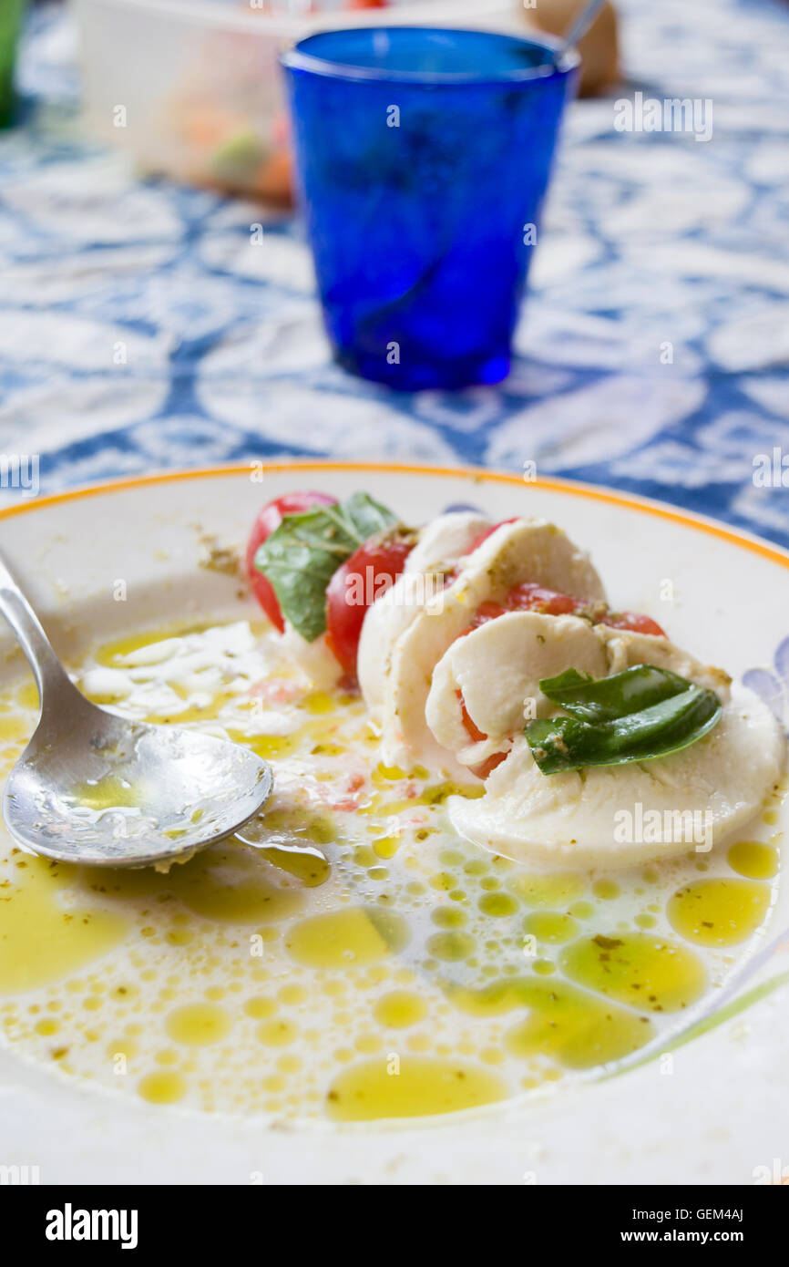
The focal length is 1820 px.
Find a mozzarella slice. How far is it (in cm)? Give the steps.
Pixel: (522, 665)
Edge pixels: (428, 701), (720, 671)
Span in pixels = √((720 - 428)² + (701 - 671)²) = 294 px
True span ≈ 5.1 cm
Depth = focal length × true span / span in pixels = 1820 × 5.1 / 294 = 31.6 cm
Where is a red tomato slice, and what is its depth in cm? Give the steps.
Pixel: (361, 591)
Edge pixels: (331, 650), (395, 530)
Span in pixels = √((395 - 331)² + (650 - 530)²) = 136 px
True span ≈ 2.6 cm
Depth = focal length × true span / span in pixels = 1820 × 2.6 / 136 = 34.8 cm
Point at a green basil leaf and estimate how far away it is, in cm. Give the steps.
Pixel: (623, 734)
Edge pixels: (532, 754), (720, 711)
Span in pixels = √((720 - 532)² + (754 - 711)²) = 193 px
True span ≈ 3.3 cm
Depth = focal length × true span / span in pixels = 1820 × 3.3 / 193 = 31.1 cm
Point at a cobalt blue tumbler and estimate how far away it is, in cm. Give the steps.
Pixel: (425, 191)
Edge pixels: (417, 389), (427, 29)
Span in pixels = √((427 - 417)² + (389 - 29)²) = 360 px
True span ≈ 9.1 cm
Depth = focal length × true span / span in pixels = 1820 × 9.1 / 360 = 46.0 cm
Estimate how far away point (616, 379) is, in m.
0.511
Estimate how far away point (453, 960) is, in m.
0.290
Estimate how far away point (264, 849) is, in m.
0.312
